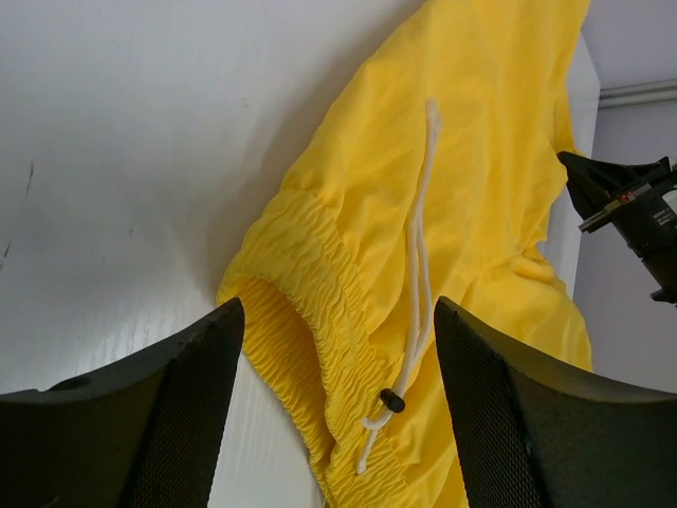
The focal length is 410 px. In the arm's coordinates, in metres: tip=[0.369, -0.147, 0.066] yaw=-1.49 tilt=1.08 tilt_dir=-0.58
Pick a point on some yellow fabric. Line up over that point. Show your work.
Yellow fabric: pixel (315, 274)
Going straight down, the gripper lands at: (307, 300)
Error right in the image ≈ 0.006 m
Error up in the image ≈ 0.010 m
Image right, in the arm's axes = (cos(yaw), sin(yaw)) = (cos(-1.49), sin(-1.49)) = (0.081, -0.997)
Image up, in the arm's axes = (-sin(yaw), cos(yaw)) = (0.997, 0.081)
Move = error right × image right + error up × image up = 0.006 × (0.081, -0.997) + 0.010 × (0.997, 0.081) = (0.010, -0.005) m
New position = tip + move = (0.369, -0.147) + (0.010, -0.005) = (0.379, -0.152) m
Length of the move = √(0.010² + (-0.005)²) = 0.011 m
Lined up to begin with (within 0.02 m)? 0.011 < 0.02, so yes
